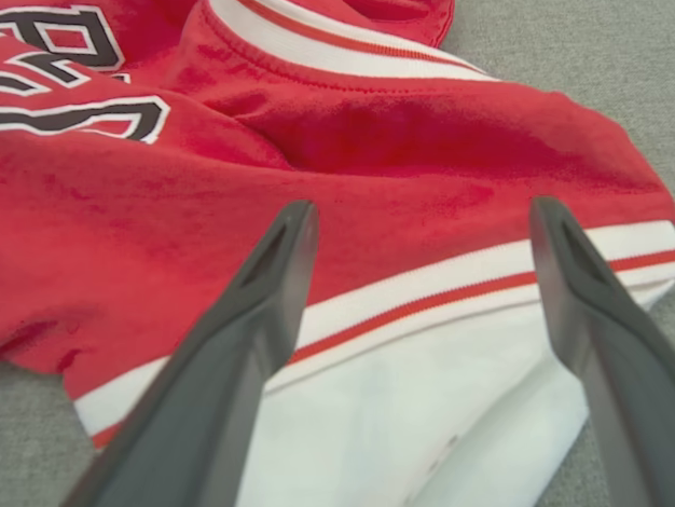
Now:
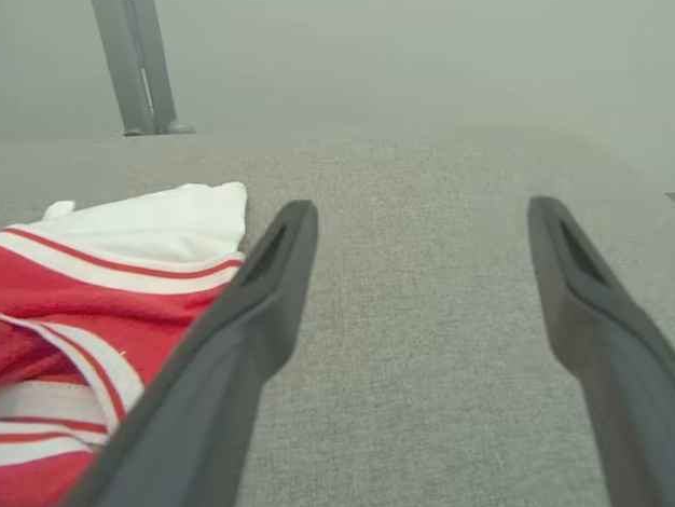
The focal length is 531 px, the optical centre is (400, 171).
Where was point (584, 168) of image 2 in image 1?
out of view
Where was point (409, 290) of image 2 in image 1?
[609, 17]
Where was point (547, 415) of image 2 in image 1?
out of view
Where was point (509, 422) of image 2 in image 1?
out of view
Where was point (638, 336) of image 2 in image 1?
on the gripper
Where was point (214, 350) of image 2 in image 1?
on the gripper
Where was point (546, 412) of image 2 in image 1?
out of view
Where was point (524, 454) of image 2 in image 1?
out of view
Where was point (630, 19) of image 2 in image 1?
out of view
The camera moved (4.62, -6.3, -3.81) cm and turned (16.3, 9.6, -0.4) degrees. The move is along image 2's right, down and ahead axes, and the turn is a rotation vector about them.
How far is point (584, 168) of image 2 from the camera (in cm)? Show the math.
Match in image 1: out of view, so can't triangulate
Estimated depth ≈ 43.1 cm
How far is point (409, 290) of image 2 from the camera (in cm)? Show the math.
Match in image 1: (609, 17)
Lens distortion: small
With the camera's turn undone = (609, 17) rotated by (-16.3, -9.6, 0.4) degrees = (506, 177)
Parallax in y = 177 - 290 = -113 px
Pixels from centre = 177 - 171 = 6 px
Depth = (focal length * move down - pixels from centre * move ahead) / parallax = (531 * (-6.3) - 6 * (-3.81)) / (-113) = (-3345.3 - (-22.86)) / (-113) = -3322.44 / (-113) = 29.4 cm
